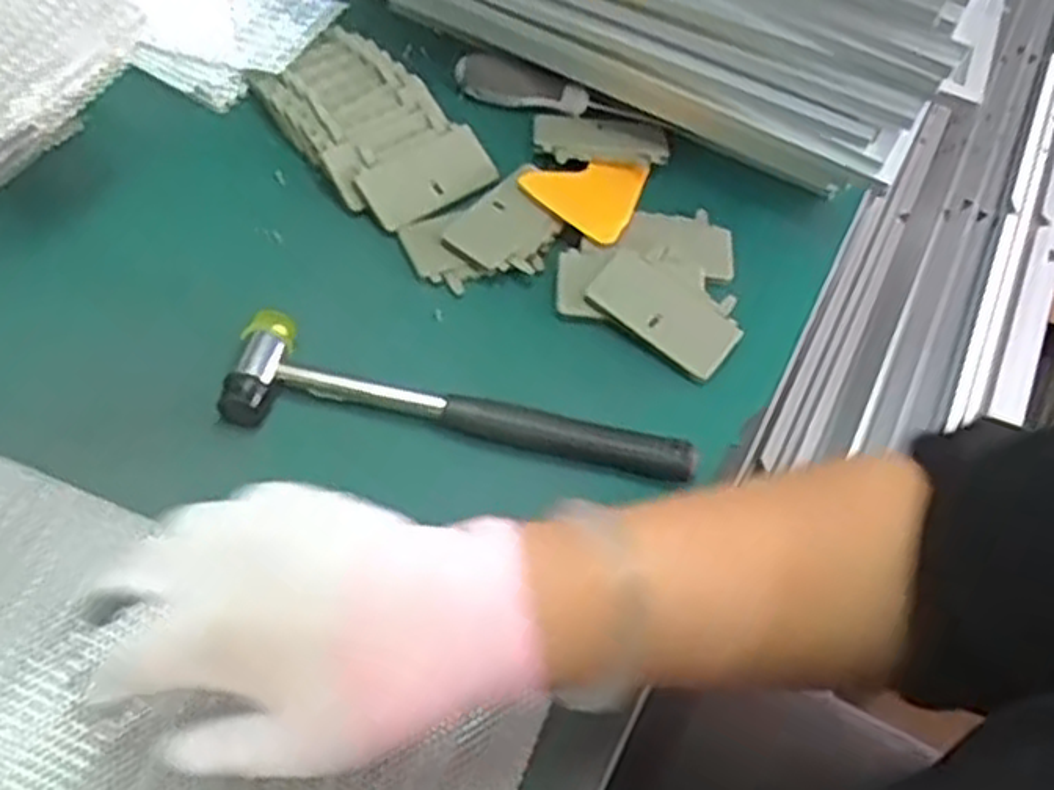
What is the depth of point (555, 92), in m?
0.648
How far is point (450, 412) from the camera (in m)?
0.505
